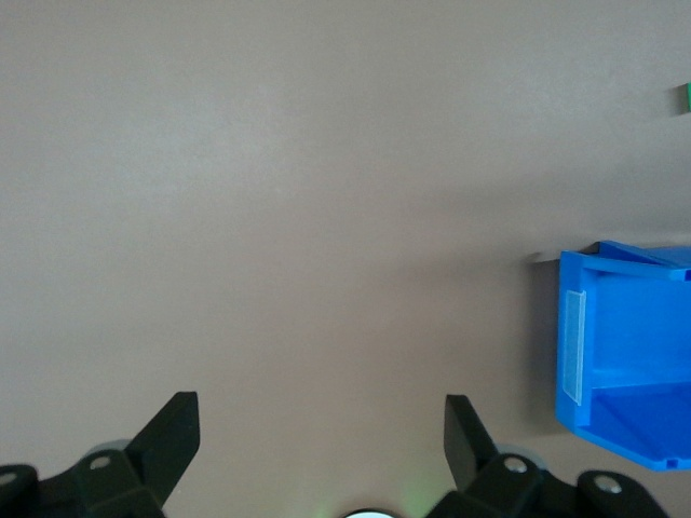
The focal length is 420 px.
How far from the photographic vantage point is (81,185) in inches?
22.22

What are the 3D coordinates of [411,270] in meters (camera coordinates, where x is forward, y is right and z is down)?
(0.579, 0.087, 0.009)

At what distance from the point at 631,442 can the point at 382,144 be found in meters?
0.49

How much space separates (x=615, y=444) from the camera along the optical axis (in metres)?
0.52

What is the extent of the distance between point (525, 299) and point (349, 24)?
431mm

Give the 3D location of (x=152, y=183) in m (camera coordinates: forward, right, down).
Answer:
(0.562, -0.265, -0.108)

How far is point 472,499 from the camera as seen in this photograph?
0.09 meters

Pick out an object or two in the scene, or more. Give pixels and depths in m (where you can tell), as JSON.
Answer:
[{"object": "blue bin", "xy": [621, 433], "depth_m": 0.532}, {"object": "green cube", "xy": [689, 97]}]

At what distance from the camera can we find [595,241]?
1.851 feet

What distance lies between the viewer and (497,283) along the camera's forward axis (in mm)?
580

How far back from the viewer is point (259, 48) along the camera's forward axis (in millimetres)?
523

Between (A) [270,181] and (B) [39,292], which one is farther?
(B) [39,292]

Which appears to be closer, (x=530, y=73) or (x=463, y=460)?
(x=463, y=460)

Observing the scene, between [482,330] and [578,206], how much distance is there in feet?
0.69

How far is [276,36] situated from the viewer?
0.52m

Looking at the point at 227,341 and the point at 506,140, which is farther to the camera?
the point at 227,341

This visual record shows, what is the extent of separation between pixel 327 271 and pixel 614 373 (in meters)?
0.44

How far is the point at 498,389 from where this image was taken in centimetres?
61.4
